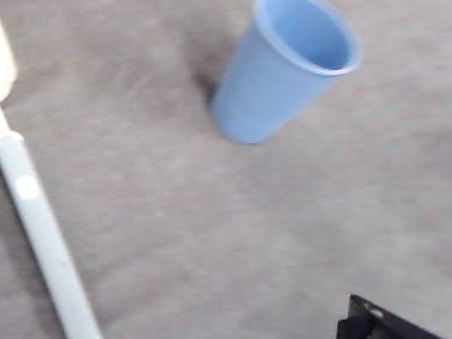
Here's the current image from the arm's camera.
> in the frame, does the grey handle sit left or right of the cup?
Left
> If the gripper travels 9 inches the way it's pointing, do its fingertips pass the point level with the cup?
No
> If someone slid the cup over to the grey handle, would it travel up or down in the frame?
Down
